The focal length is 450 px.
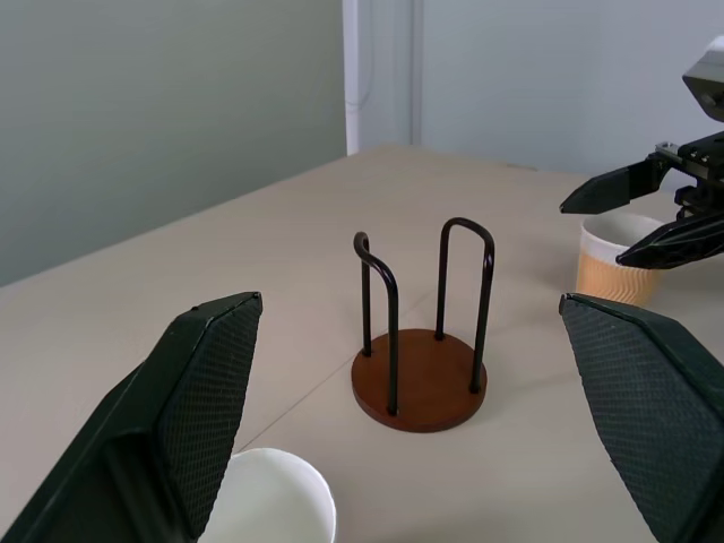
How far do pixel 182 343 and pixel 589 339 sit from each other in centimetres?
7.9

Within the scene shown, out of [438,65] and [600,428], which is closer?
[600,428]

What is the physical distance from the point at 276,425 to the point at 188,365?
276mm

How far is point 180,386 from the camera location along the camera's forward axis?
0.06 metres

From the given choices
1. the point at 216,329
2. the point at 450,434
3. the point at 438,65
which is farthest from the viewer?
the point at 438,65

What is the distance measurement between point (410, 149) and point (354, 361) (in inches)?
25.45

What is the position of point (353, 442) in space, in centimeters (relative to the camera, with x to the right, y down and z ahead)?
(-0.6, 11.7, 30.7)

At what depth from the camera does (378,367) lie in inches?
14.06

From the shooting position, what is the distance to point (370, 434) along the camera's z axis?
1.021ft

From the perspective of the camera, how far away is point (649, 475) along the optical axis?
7.2 centimetres

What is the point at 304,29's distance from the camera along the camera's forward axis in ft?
2.90

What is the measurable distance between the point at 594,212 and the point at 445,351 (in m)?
0.15

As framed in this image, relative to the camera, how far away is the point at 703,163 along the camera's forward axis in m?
0.27

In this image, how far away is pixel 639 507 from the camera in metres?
0.07

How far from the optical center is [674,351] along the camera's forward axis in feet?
0.23

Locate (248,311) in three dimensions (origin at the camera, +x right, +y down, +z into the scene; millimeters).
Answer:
(-24, 8, 95)

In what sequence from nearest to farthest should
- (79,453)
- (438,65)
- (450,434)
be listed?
(79,453)
(450,434)
(438,65)

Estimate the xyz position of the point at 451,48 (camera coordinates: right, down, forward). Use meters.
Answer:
(0.185, -0.461, 0.908)

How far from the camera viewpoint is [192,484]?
0.223ft

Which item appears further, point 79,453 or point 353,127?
point 353,127

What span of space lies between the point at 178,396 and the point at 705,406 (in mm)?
74

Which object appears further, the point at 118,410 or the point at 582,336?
the point at 582,336
